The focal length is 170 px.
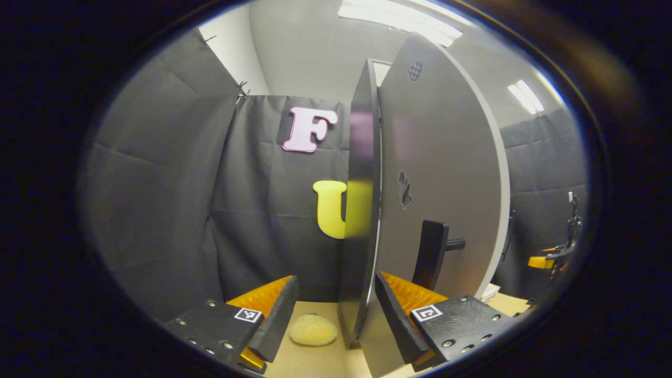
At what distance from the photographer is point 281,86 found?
6.871 ft

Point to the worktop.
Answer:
[315,359]

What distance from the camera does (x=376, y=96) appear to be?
1.128 feet

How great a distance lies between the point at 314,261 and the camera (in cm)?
74.8

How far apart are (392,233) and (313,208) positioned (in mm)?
561

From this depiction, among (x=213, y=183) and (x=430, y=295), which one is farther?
(x=213, y=183)

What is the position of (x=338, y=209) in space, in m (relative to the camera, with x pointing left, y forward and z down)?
(-0.014, 0.806, 0.096)

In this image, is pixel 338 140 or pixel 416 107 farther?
pixel 338 140

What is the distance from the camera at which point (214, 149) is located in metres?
0.637

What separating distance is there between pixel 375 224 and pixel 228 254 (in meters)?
0.693

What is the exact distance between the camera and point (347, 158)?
90.2cm

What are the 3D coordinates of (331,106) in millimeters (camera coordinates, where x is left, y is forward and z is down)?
(25, 962, -635)

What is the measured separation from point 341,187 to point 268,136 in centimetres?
50.5

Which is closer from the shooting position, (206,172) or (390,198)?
(390,198)

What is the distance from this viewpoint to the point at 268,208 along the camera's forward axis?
734 millimetres

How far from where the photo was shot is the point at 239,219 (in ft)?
2.207

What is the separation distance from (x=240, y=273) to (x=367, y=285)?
0.641 m

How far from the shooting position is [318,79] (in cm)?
197.7
